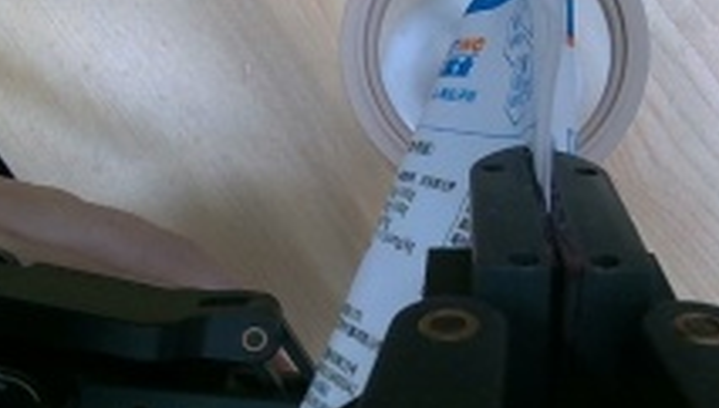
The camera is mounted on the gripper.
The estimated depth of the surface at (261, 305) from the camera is 14.6 centimetres.
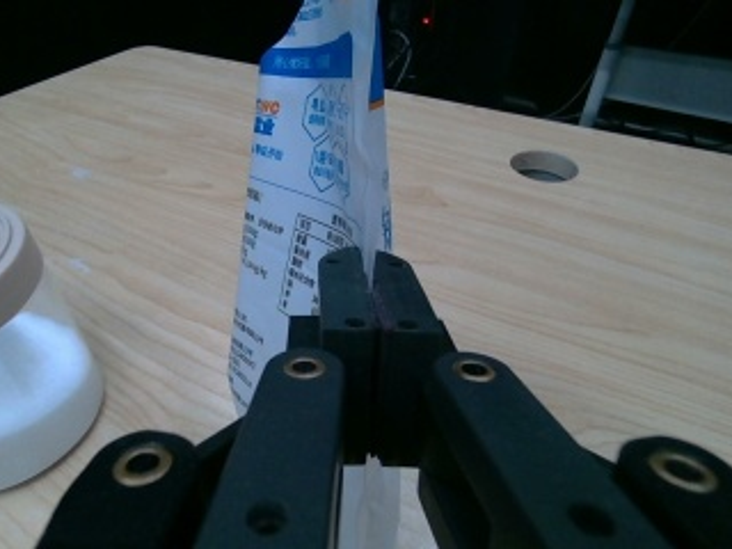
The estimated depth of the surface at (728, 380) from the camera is 24.3 centimetres.
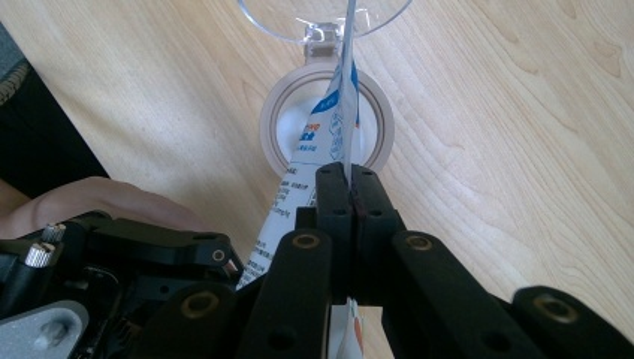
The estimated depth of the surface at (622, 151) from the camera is 29.2 centimetres.
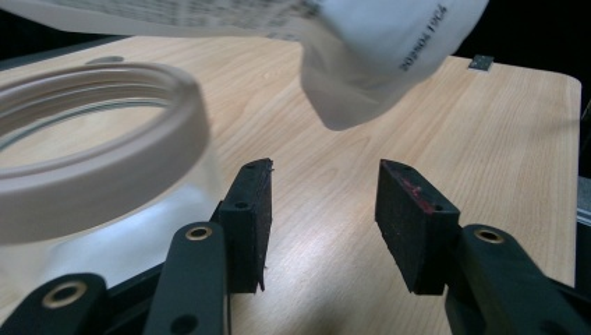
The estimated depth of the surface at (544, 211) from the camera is 17.7 centimetres.
